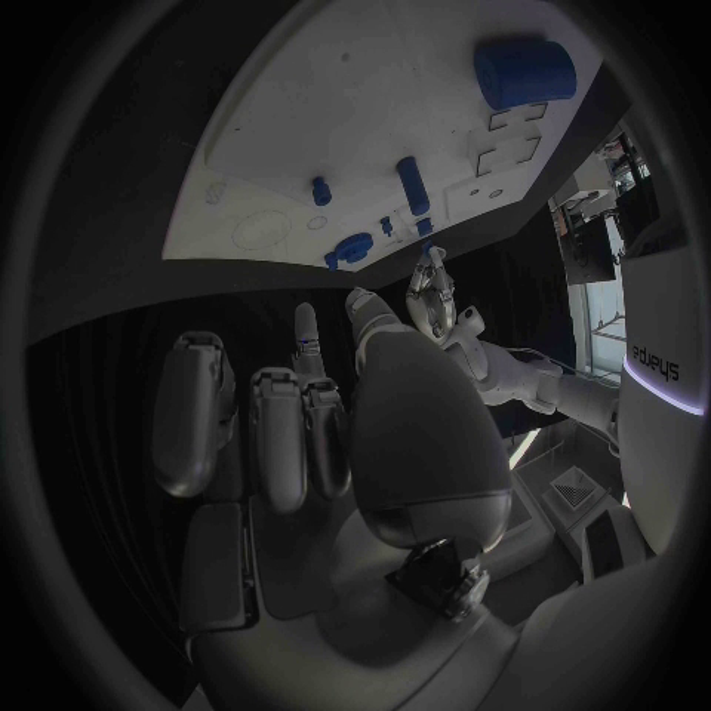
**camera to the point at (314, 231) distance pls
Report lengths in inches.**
Approximately 10.1 in.

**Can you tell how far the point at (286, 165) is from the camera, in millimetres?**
It's 114 mm away.

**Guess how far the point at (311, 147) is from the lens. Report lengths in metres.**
0.107 m, roughly.

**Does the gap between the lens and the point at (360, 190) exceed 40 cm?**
Nope.

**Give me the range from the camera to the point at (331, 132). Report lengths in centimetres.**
Somewhere near 10.0 cm.

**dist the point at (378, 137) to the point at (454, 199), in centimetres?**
Best guess: 20.9 cm.

